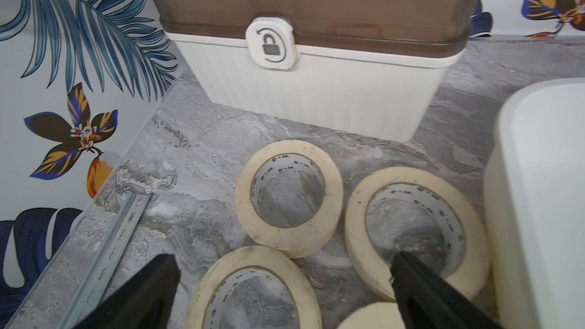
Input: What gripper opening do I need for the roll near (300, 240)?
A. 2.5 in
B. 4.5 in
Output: B
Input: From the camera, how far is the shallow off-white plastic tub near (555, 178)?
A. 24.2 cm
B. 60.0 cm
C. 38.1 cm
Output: A
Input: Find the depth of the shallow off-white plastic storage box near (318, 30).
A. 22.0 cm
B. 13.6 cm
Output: A
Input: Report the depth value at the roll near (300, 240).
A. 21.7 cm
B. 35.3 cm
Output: A
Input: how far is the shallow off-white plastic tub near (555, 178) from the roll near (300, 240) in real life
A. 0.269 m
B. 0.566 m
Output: A
